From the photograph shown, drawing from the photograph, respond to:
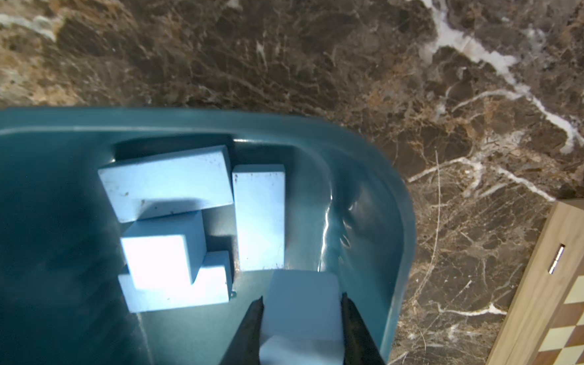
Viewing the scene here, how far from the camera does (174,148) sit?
12.4 centimetres

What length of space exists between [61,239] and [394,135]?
18.5 cm

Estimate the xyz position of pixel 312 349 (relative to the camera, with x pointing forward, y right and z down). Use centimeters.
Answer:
(7.8, 0.7, 5.5)

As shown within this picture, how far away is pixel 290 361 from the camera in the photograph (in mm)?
80

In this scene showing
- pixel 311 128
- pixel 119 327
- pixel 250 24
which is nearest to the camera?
pixel 311 128

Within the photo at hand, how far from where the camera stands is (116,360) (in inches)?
5.77

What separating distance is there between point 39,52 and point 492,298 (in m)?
0.355

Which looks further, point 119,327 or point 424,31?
point 119,327

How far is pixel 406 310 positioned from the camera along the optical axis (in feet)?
0.635

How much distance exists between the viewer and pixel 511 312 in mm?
207

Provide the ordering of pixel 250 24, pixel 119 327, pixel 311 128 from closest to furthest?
pixel 311 128 → pixel 250 24 → pixel 119 327

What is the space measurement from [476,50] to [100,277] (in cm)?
25.0

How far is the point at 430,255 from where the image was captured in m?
0.175

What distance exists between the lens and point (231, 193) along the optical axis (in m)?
0.121

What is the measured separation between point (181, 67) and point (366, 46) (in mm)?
97

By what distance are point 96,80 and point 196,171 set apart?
6.4 cm

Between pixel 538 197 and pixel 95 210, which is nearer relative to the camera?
pixel 95 210

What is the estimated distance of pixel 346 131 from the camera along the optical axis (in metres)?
0.068

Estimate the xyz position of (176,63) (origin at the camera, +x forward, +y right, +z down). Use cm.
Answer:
(11.4, -5.8, -5.6)

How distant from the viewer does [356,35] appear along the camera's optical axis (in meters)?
0.118

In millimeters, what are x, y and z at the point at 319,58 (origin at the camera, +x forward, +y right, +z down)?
(120, 15, -62)

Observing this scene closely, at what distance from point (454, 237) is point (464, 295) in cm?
6.5
